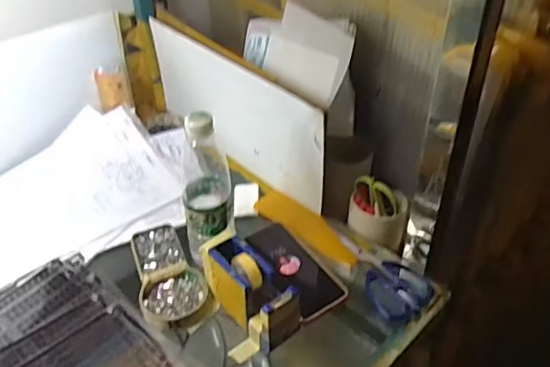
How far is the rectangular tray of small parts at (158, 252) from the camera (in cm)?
71.6
